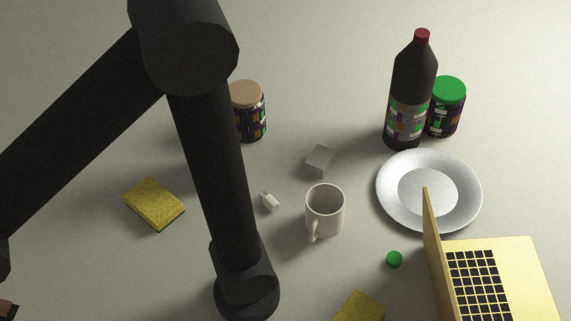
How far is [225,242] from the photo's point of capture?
3.024 feet

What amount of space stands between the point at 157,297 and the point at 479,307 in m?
0.611

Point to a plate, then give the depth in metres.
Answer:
(443, 185), 1.298 metres

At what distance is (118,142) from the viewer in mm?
1400

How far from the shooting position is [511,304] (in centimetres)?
111.6

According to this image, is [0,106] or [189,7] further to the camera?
[0,106]

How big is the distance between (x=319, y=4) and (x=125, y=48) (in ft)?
3.843

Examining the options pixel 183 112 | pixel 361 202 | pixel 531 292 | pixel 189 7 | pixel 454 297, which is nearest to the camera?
pixel 189 7

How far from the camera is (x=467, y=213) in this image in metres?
1.239

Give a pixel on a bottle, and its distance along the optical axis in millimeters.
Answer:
(410, 93), 1214 millimeters

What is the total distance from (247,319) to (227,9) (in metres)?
0.948

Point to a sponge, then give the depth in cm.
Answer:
(153,204), 125.2 cm

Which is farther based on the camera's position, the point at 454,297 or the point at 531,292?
the point at 531,292

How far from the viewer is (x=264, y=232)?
1239mm

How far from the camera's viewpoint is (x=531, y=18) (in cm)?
164.4

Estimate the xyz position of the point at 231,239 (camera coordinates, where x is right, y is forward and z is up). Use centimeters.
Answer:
(-8.2, 91.2, -12.1)

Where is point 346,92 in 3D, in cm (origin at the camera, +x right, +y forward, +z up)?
(15.1, 148.4, 16.9)

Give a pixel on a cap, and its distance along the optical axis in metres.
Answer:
(394, 259), 1.173 metres

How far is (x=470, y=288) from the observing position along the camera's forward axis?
1.136 m

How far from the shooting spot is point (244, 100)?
4.230ft

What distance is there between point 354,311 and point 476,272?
25.8 centimetres
